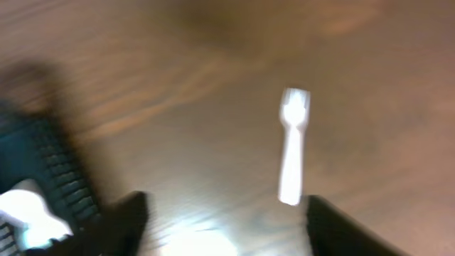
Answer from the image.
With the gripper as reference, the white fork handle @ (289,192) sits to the right.
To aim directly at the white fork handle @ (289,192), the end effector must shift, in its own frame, down.
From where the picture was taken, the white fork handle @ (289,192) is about 32.7 centimeters away.
